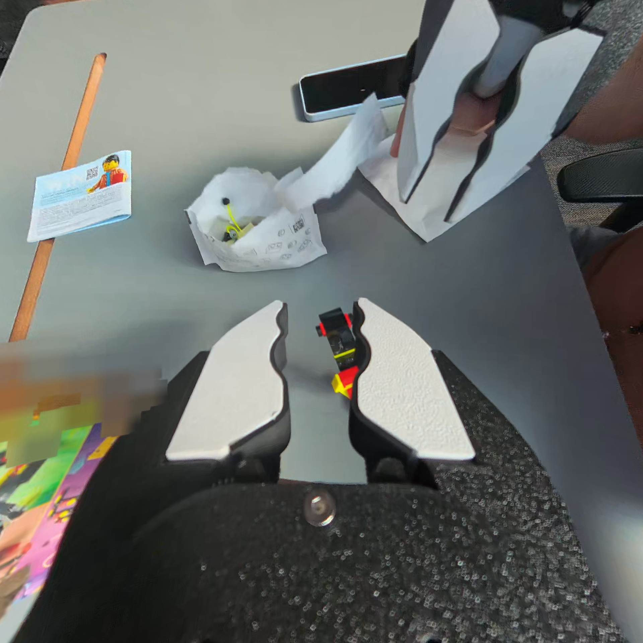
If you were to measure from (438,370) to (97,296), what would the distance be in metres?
0.363

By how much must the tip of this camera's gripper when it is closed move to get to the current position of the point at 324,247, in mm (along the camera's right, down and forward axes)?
(4, -68, 138)

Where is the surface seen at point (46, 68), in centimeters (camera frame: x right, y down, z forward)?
(-43.7, -40.3, 42.9)

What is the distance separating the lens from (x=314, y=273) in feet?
0.944

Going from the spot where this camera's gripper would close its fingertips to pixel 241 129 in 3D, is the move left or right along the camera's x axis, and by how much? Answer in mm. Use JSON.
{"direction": "left", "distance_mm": 106}

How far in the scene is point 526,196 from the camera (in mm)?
291

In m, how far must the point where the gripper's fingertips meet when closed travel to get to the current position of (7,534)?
0.214

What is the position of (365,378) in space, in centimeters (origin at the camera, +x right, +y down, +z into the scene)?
(1.3, 1.7, 8.3)

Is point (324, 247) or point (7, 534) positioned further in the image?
point (324, 247)

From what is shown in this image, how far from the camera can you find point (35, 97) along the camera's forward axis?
410 millimetres

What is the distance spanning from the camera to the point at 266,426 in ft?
0.225

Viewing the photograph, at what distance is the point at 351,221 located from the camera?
0.990 ft

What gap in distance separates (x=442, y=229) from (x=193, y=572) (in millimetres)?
316

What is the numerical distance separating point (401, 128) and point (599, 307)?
0.281 meters

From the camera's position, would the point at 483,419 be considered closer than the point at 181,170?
Yes

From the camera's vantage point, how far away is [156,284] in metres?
0.300

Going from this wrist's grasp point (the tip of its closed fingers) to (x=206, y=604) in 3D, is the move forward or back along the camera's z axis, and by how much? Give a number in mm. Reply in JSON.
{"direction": "back", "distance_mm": 105}

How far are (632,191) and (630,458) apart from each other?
403mm

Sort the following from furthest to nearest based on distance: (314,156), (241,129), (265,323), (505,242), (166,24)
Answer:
(166,24) > (241,129) > (314,156) > (505,242) > (265,323)

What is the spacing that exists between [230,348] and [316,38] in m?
0.519

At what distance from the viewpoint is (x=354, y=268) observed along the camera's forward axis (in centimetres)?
28.6

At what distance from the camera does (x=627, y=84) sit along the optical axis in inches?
9.39

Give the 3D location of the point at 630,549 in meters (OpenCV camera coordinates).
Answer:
(0.229, 0.169, 0.200)

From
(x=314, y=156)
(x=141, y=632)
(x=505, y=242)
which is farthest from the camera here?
(x=314, y=156)

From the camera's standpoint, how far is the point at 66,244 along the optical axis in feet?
1.071

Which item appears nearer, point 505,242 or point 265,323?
point 265,323

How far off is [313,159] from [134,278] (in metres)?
0.252
